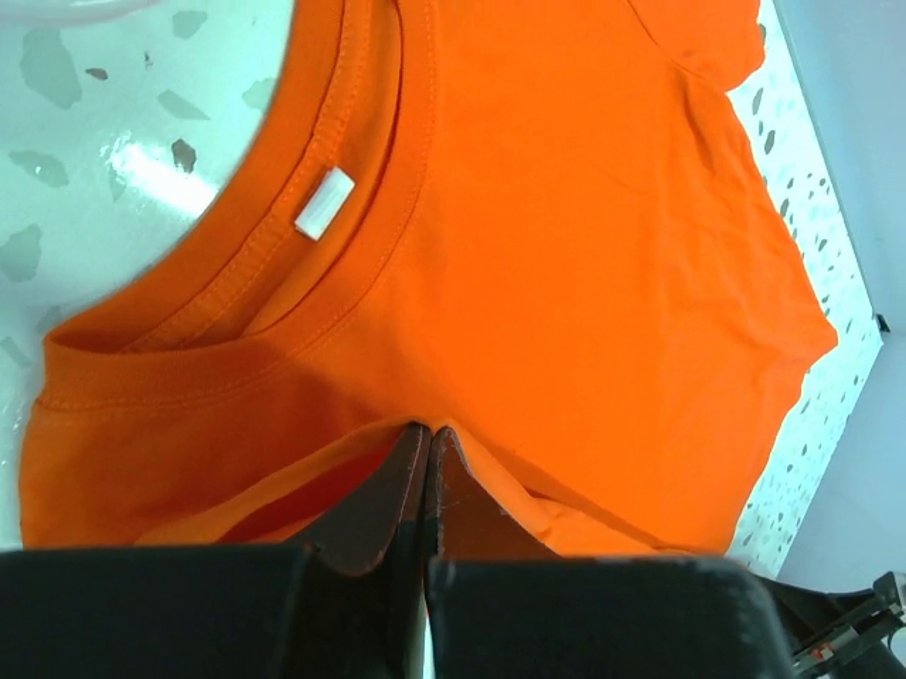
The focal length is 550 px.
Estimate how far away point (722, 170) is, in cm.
37.2
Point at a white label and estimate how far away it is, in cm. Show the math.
Pixel: (334, 190)
Edges: (304, 234), (344, 174)
Apparent size = √((344 - 304)² + (234 - 174)²) = 72 px
True size ≈ 2.6 cm
Distance from the camera = focal length × true size / apparent size = 550 × 2.6 / 72 = 19.9 cm
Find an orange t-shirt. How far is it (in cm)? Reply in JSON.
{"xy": [555, 269], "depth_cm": 30.2}
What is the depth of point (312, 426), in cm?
23.1
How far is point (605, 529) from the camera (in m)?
0.403
